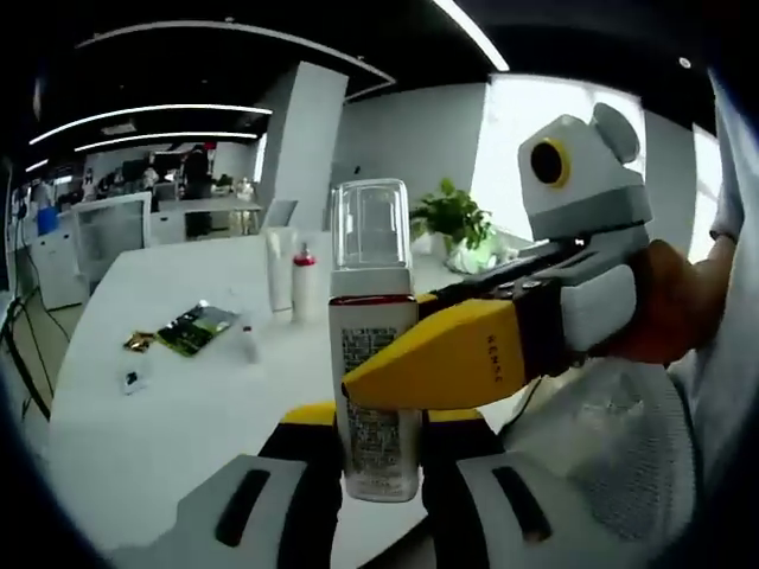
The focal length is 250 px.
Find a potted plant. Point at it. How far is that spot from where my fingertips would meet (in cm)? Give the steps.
Where the fingertips would meet: pixel (379, 381), depth ≈ 12.4 cm
Potted plant: pixel (448, 213), depth ≈ 105.1 cm
Forward = object depth − fingertip depth = 105.1 − 12.4 = 92.7 cm
Right of the fingertips ≈ 28.6 cm
Down from the fingertips ≈ -35.9 cm
Straight-line distance = √(forward² + right² + down²) = √(92.7² + 28.6² + (-35.9)²) = 103.4 cm
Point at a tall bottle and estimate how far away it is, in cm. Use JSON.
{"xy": [372, 302], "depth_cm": 7.5}
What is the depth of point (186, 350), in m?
0.310
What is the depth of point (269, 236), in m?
0.383
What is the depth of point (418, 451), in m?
0.076
